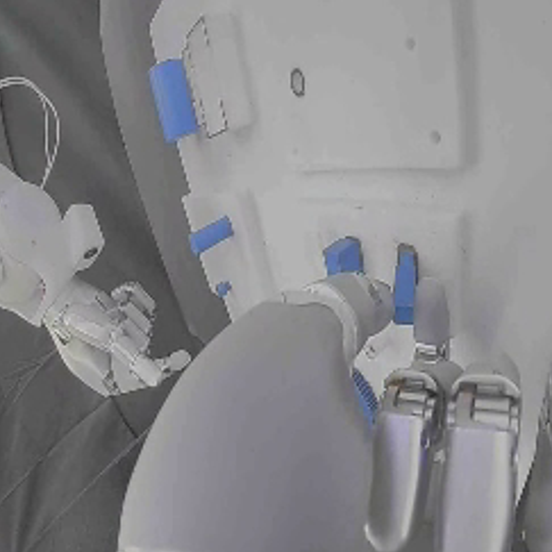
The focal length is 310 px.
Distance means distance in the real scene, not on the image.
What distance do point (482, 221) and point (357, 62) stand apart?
78 millimetres

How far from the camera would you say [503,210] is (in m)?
0.099

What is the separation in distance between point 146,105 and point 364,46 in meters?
0.435

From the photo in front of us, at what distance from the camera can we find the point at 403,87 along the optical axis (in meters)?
0.111

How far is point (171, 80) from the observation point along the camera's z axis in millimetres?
270

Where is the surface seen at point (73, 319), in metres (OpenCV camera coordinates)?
(-0.221, 0.029, 0.305)

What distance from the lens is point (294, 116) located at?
0.173 m

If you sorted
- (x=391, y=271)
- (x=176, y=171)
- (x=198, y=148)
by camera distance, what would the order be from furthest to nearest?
(x=176, y=171) > (x=198, y=148) > (x=391, y=271)

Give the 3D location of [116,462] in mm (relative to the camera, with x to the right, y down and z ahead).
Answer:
(-762, 636, 1243)

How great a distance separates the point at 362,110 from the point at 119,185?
46.95 inches

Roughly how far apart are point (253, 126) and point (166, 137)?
0.366ft

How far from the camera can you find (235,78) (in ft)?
0.688

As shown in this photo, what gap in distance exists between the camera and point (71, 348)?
12.69 inches

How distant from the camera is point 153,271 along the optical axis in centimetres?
125.6

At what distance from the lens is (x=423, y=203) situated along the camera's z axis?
0.425 feet

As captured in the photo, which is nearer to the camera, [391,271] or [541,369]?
[541,369]

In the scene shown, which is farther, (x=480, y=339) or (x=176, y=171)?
(x=176, y=171)
